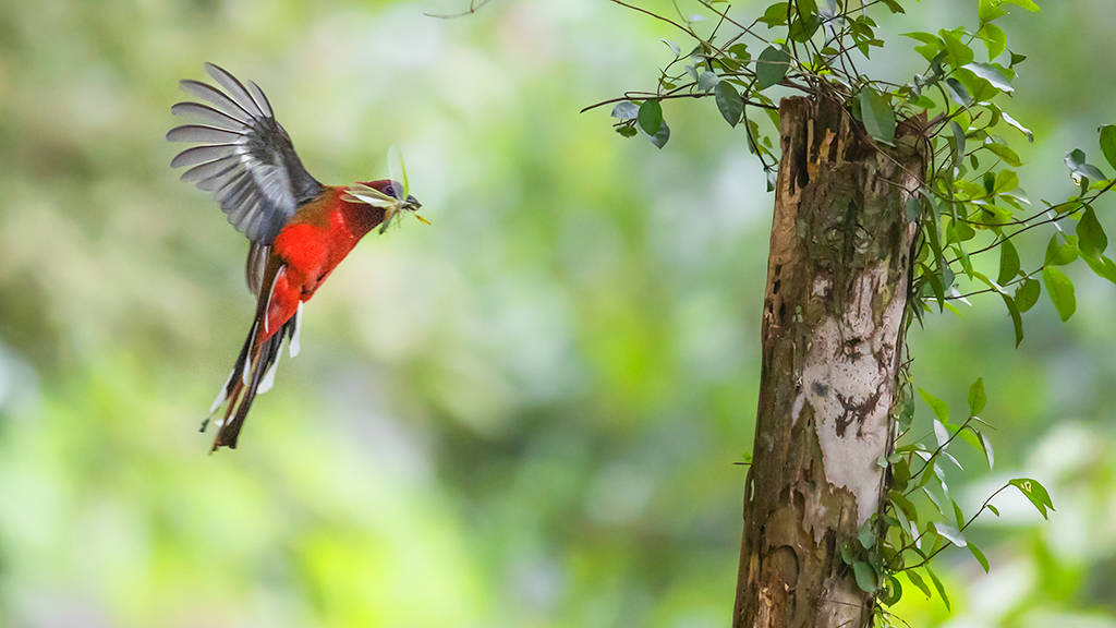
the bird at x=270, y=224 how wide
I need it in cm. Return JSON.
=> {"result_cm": 18.2}
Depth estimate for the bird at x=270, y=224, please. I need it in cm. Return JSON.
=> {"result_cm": 108.6}
